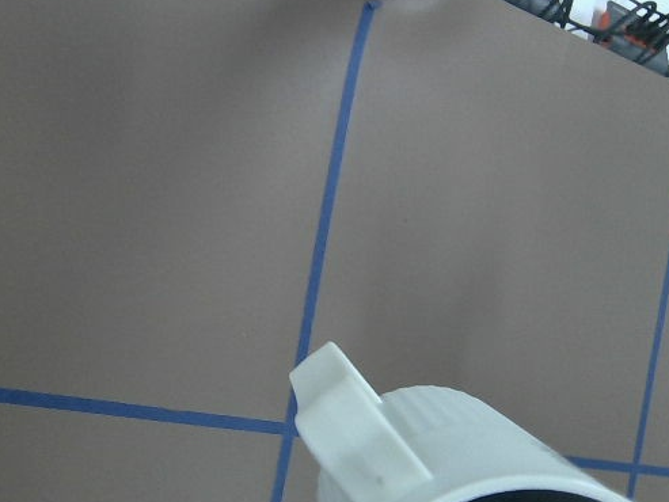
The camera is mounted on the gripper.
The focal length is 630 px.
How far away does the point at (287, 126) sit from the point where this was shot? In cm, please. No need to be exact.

49cm

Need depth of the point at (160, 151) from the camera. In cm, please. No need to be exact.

45cm

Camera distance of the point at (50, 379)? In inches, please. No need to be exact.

16in

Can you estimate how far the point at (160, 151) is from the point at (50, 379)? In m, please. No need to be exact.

0.18m

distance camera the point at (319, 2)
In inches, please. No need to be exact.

19in

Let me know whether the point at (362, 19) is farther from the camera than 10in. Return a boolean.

true

